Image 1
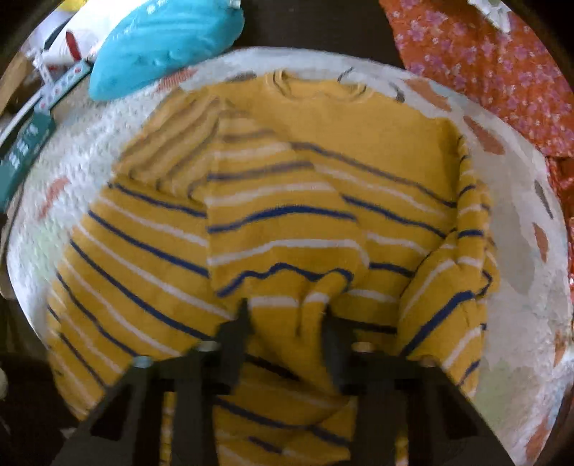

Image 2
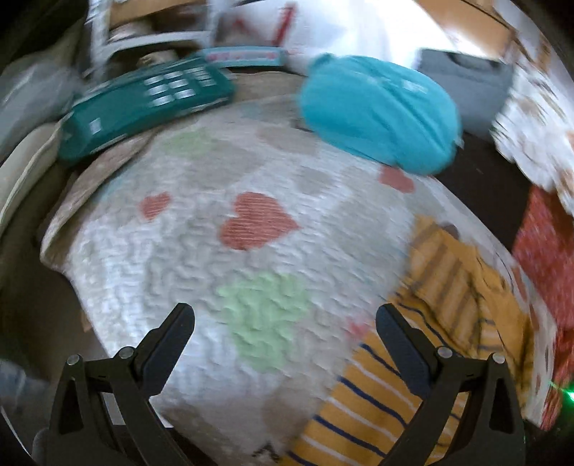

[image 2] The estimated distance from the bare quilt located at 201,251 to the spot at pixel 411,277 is 248mm.
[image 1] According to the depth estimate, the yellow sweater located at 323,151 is 172mm from the camera.
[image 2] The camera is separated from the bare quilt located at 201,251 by 222mm.
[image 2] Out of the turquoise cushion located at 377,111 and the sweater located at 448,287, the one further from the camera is the turquoise cushion.
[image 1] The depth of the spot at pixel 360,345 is 79mm.
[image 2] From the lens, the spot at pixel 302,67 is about 457mm away.
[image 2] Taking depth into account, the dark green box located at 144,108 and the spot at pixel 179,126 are 81mm apart.
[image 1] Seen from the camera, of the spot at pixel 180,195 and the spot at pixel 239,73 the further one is the spot at pixel 239,73.
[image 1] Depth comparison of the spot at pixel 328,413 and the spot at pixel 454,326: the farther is the spot at pixel 328,413.
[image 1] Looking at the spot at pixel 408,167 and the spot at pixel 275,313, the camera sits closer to the spot at pixel 275,313.
